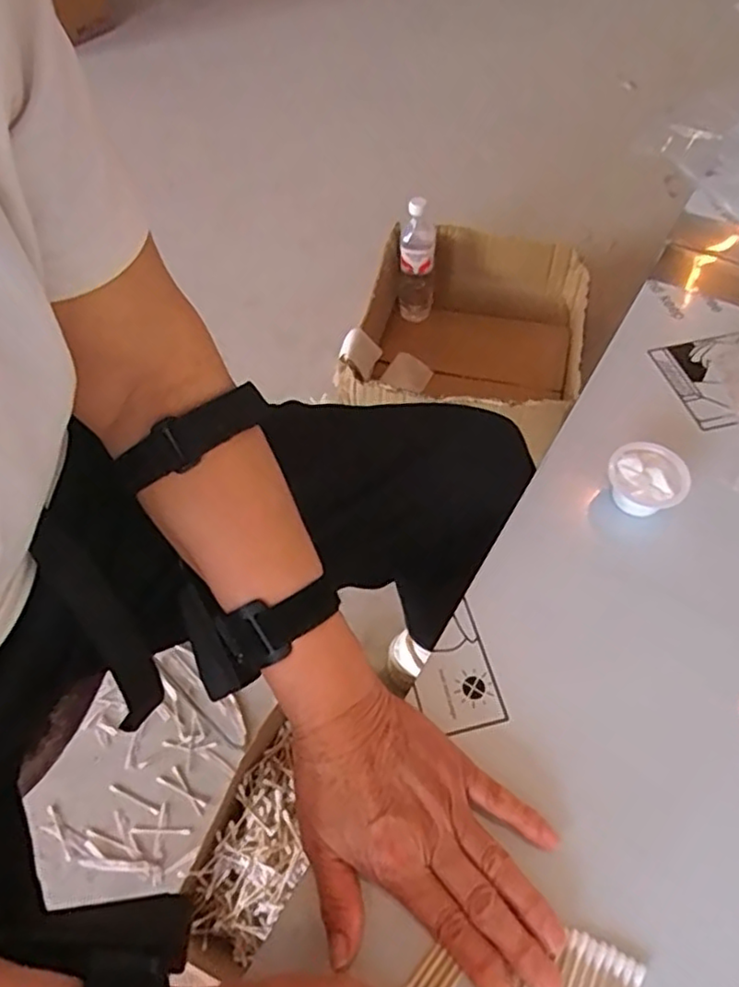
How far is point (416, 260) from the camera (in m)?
1.157
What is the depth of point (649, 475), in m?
0.446
